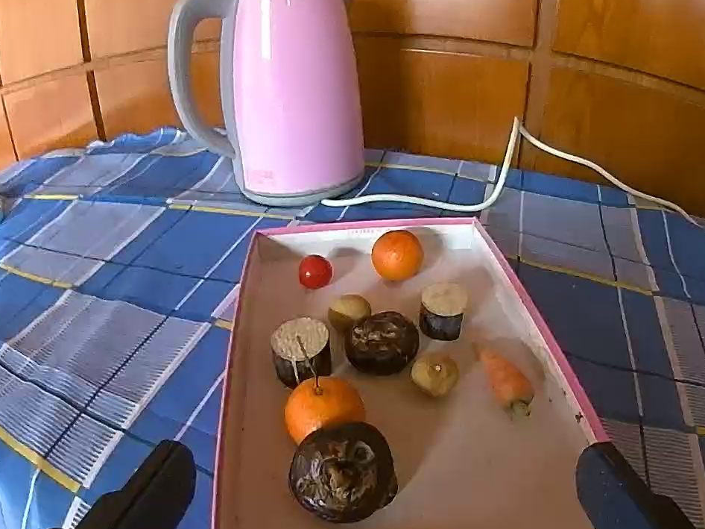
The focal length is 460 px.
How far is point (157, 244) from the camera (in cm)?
41.2
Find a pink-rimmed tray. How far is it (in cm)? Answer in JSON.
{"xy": [485, 527], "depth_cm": 19.9}
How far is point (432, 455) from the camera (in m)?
0.23
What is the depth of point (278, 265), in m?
0.37
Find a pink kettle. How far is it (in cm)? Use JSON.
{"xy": [291, 143], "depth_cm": 42.1}
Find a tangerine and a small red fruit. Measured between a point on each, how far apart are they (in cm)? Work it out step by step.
Tangerine: at (398, 254), depth: about 33.7 cm
Small red fruit: at (315, 271), depth: about 33.5 cm
Difference in the image plane: about 6.2 cm
Depth difference = 33.7 - 33.5 = 0.2 cm
Total distance = sqrt(difference in the image plane^2 + depth difference^2) = sqrt(6.2^2 + 0.2^2) = 6.2 cm
